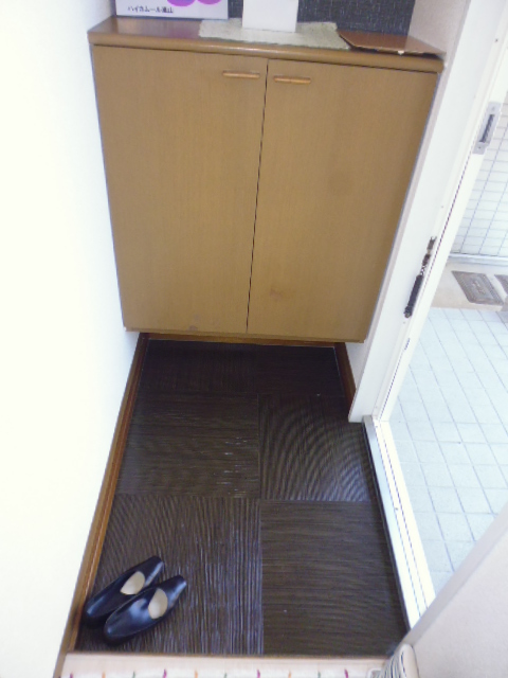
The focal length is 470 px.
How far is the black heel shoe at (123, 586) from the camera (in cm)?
128.1
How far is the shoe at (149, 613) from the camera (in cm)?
120.8
